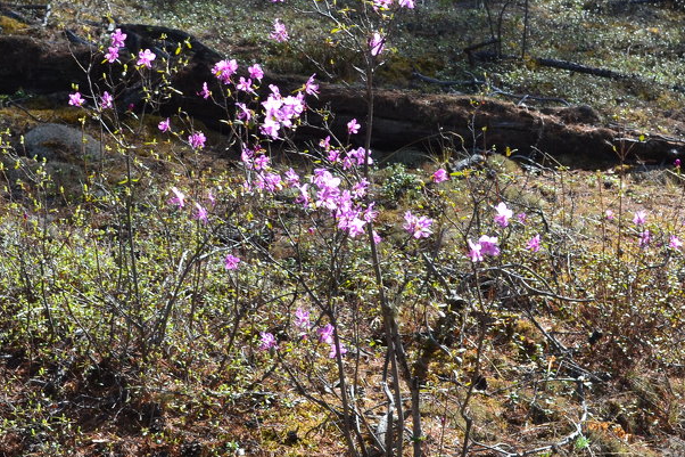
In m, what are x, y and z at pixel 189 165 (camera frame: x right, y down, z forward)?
(-0.93, -0.38, 6.02)

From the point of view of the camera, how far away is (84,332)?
378 centimetres

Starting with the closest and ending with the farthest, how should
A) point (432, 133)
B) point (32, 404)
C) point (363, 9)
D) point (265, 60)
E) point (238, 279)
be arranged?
point (363, 9), point (32, 404), point (238, 279), point (432, 133), point (265, 60)

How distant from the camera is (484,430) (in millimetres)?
3933

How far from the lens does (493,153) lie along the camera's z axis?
619cm

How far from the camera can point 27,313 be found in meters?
3.91

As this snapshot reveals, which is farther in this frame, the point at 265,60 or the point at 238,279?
the point at 265,60

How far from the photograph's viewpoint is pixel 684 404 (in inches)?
175

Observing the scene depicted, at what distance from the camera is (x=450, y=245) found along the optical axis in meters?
5.14

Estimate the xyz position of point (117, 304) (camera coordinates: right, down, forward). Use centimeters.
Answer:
(-89, 30, 388)

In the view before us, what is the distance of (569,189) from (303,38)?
9.74ft

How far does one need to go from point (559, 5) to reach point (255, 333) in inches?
296

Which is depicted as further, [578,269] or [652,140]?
[652,140]

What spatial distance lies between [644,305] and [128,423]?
2437mm

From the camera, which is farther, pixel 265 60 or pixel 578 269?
pixel 265 60

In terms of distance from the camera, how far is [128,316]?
12.2 ft

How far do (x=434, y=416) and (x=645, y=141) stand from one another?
11.3 feet

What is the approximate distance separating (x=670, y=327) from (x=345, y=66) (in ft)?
11.4

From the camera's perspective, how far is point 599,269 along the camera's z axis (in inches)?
190

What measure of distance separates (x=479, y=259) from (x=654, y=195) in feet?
12.6

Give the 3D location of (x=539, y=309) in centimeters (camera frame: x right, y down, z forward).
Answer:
(97, 40, 498)

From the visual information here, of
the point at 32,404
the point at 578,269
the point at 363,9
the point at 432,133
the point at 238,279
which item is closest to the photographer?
the point at 363,9

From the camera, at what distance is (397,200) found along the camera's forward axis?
5857 mm
